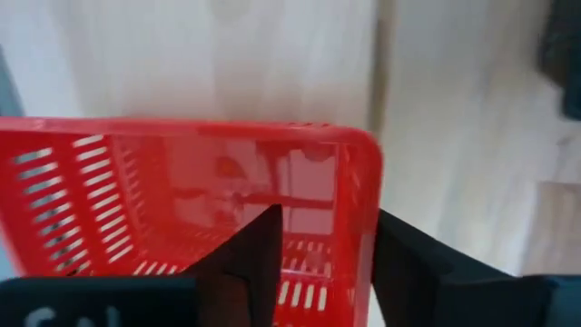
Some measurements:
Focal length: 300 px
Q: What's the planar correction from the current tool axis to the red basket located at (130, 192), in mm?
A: left by 119 / down by 27
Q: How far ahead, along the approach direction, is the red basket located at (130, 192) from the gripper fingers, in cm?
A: 8.1
